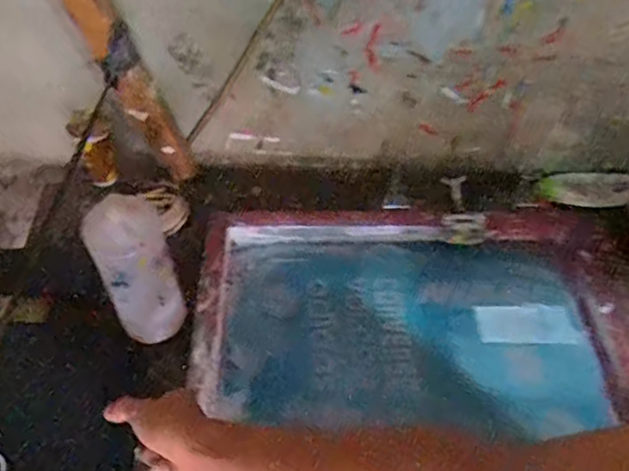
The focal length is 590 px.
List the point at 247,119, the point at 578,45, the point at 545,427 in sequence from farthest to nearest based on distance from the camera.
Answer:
the point at 247,119, the point at 578,45, the point at 545,427

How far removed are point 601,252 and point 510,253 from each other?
0.402 ft

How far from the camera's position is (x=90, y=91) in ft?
2.91

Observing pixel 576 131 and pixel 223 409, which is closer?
pixel 223 409

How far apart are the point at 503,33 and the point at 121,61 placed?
0.51 m

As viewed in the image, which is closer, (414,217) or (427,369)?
(427,369)

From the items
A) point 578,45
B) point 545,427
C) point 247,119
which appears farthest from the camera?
point 247,119

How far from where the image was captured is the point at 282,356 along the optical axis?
30.12 inches

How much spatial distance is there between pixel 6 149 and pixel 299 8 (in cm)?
53.3

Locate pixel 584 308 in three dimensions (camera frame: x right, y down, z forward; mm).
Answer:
(362, 98, 789)

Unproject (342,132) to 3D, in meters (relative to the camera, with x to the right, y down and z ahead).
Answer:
(0.043, -0.157, 0.903)

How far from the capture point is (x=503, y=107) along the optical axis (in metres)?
0.88

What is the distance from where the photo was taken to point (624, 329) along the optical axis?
762mm

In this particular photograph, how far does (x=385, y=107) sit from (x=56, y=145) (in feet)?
1.74

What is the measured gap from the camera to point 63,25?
82.0 cm

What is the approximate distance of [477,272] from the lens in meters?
0.84

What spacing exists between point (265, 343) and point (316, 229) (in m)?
0.19

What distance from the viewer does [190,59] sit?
2.720 feet

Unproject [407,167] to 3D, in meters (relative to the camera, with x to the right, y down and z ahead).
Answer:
(0.146, -0.107, 0.920)

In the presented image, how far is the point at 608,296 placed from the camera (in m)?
0.84

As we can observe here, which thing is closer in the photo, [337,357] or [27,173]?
[337,357]

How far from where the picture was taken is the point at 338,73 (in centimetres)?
83.7

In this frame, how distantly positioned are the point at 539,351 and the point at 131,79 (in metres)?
0.65
